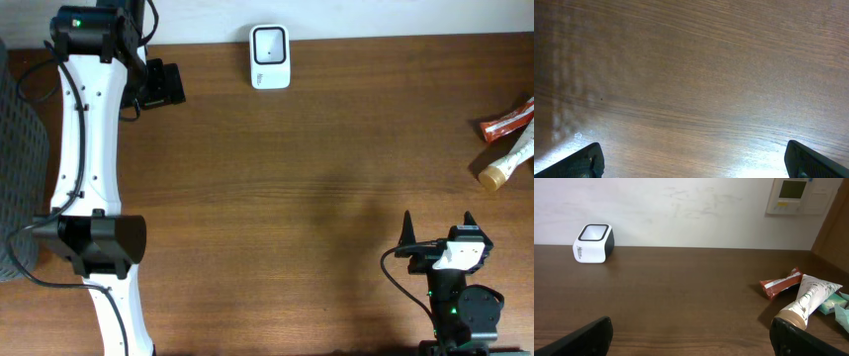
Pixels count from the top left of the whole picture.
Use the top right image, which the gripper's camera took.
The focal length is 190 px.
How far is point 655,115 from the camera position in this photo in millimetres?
337

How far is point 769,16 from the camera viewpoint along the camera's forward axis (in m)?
0.296

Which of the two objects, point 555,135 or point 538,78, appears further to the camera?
point 555,135

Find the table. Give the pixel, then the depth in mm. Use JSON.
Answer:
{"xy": [752, 160], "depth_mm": 354}

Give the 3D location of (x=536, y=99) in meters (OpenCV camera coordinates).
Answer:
(-0.277, 0.019, 0.334)

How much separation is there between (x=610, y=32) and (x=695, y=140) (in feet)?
0.780

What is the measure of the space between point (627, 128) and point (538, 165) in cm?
19.5

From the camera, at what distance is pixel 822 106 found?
32.8 cm

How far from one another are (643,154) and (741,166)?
189mm

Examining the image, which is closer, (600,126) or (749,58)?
(749,58)

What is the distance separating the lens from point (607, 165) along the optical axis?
36.2 cm

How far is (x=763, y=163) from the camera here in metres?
0.355

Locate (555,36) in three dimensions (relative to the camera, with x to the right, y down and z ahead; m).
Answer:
(-0.227, -0.088, 0.310)

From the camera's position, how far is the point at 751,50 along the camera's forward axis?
1.014 ft

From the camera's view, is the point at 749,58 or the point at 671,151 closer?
the point at 749,58

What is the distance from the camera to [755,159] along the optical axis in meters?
0.353

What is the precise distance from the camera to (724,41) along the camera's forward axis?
30.6 centimetres

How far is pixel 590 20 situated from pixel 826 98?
1.409ft
